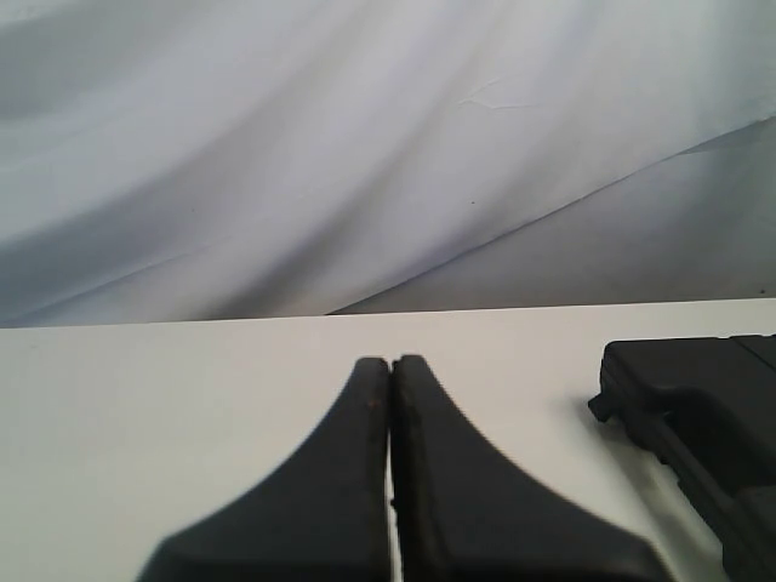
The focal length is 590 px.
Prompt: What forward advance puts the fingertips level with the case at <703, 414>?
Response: Approx. 27.0 cm.

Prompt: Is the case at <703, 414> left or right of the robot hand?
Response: The answer is right.

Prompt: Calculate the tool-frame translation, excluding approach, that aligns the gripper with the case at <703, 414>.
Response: You'd move 22.8 cm to the right and 18.3 cm down.

